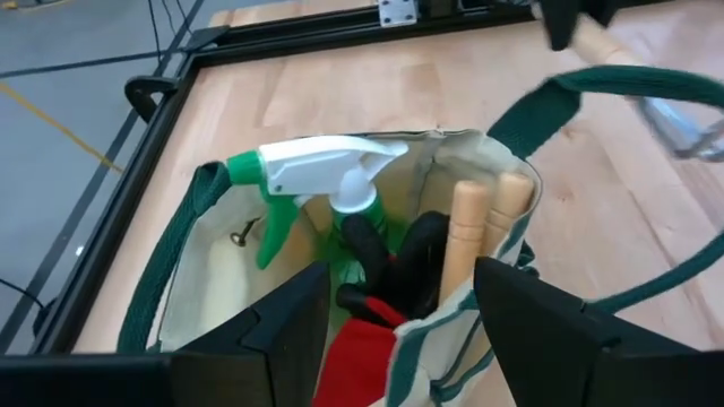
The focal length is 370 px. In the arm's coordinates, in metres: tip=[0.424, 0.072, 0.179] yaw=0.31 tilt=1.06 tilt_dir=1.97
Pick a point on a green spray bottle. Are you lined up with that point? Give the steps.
Green spray bottle: at (322, 181)
Going straight down, the gripper lands at: (421, 405)
Gap right in the picture ≈ -0.037 m
Gap up in the picture ≈ 0.073 m
Picture right, in the arm's axes = (cos(yaw), sin(yaw)) = (cos(0.31), sin(0.31)) = (0.952, 0.305)
Picture up, in the arm's axes = (-sin(yaw), cos(yaw)) = (-0.305, 0.952)
Move = gap right × picture right + gap up × picture up = -0.037 × (0.952, 0.305) + 0.073 × (-0.305, 0.952) = (-0.057, 0.058) m
New position = tip + move = (0.424, 0.072) + (-0.057, 0.058) = (0.367, 0.130) m
Distance to move = √((-0.057)² + 0.058²) = 0.081 m
Lined up (within 0.02 m)? 0.081 ≥ 0.02, so no
